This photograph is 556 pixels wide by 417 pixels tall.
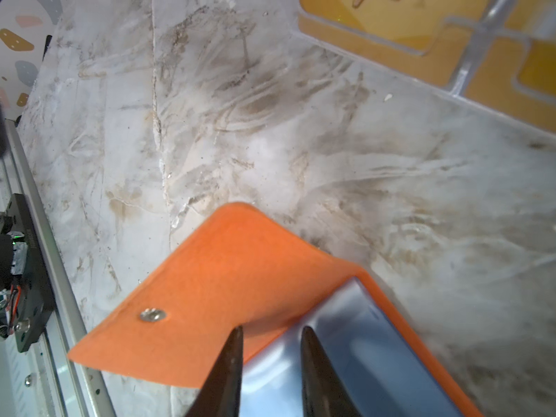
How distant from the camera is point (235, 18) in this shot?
0.550 feet

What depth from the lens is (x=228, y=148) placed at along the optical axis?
0.155m

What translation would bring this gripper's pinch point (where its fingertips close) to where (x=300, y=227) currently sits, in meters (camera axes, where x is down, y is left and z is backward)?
(-0.041, -0.015, -0.029)

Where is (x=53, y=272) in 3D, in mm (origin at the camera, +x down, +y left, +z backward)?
(65, 242, -246)

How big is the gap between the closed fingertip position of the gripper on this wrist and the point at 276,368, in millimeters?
24

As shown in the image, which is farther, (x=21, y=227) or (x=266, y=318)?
(x=21, y=227)

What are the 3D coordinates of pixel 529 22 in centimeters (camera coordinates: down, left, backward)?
(-5.3, -7.6, -7.2)

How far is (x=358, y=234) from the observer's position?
0.110m

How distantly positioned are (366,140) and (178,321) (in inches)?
4.23

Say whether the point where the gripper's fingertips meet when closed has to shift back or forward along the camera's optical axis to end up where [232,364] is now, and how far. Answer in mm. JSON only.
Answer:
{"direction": "back", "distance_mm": 21}

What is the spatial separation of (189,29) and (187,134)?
3.51 inches

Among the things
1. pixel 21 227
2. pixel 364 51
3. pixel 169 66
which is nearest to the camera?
pixel 364 51

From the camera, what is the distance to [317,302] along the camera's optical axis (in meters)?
0.100

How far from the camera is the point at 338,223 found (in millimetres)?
115

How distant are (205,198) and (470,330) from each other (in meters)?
0.148

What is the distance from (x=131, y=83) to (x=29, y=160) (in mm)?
259

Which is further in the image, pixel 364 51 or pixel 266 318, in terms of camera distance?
pixel 364 51

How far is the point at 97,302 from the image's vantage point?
204mm

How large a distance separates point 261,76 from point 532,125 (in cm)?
13.0

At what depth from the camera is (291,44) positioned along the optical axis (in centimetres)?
14.1

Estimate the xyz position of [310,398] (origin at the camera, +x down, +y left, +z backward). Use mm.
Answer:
(54, -10, -72)

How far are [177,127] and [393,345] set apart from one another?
0.617 ft

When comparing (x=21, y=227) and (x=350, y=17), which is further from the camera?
(x=21, y=227)

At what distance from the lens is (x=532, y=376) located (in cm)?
7.9

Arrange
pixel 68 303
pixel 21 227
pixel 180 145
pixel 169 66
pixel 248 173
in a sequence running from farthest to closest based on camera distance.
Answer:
1. pixel 21 227
2. pixel 68 303
3. pixel 169 66
4. pixel 180 145
5. pixel 248 173

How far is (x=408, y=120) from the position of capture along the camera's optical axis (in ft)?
0.349

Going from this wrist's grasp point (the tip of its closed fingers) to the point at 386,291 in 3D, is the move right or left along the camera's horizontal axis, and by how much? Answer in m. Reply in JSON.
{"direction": "right", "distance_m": 0.050}
